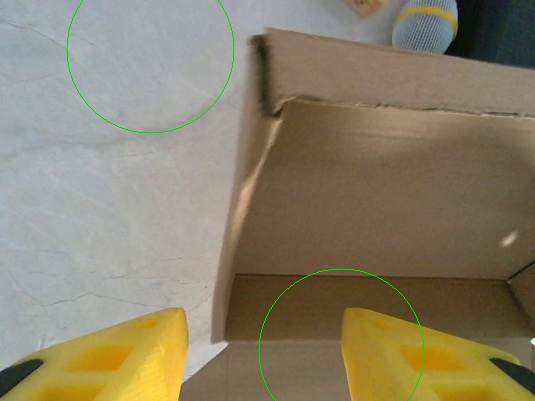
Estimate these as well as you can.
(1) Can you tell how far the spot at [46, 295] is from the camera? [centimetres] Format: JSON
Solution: {"value_cm": 25.0}
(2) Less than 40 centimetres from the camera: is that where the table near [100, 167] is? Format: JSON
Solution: {"value": true}
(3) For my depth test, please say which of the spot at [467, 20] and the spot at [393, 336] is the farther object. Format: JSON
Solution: {"value": "spot at [467, 20]"}
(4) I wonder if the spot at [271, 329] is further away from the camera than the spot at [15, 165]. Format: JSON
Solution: {"value": false}
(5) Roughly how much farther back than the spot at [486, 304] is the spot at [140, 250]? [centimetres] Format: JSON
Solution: {"value_cm": 5.8}
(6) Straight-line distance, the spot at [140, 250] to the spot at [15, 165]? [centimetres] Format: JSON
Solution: {"value_cm": 10.7}
